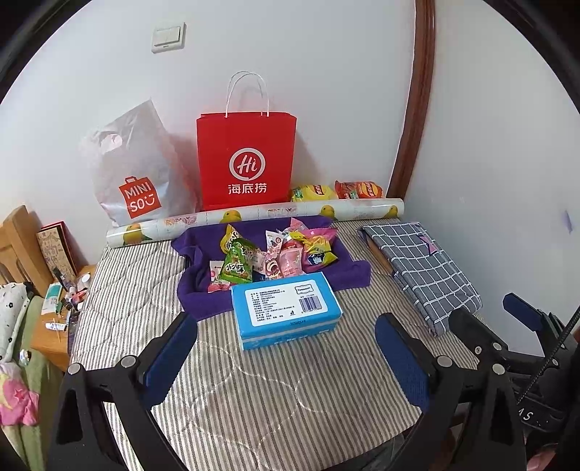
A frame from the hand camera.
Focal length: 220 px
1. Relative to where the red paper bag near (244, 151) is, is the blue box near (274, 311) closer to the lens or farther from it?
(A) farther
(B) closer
(B)
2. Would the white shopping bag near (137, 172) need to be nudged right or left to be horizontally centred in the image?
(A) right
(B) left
(A)
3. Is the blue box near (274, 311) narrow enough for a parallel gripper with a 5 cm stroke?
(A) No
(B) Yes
(A)
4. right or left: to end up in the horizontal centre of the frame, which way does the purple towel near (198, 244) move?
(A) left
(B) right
(B)
